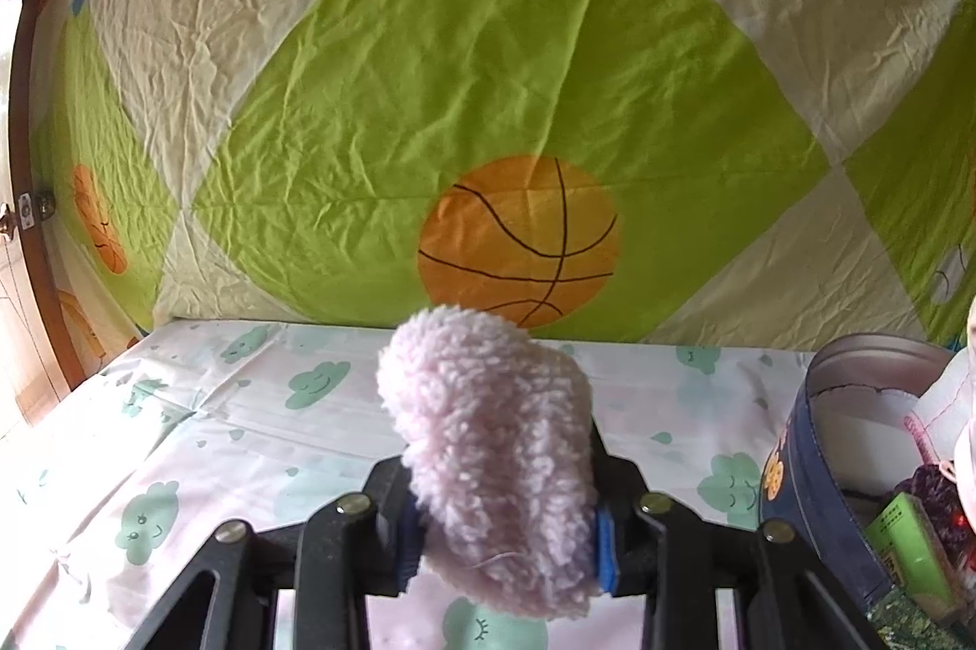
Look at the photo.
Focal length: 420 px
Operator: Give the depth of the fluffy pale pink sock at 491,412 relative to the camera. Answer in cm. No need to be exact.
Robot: About 9 centimetres.
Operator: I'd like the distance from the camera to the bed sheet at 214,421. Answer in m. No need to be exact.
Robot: Roughly 0.25 metres from the viewpoint.
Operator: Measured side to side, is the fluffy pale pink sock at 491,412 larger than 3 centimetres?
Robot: yes
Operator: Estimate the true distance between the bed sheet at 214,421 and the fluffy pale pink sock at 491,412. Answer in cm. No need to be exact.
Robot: I'd say 27 centimetres.
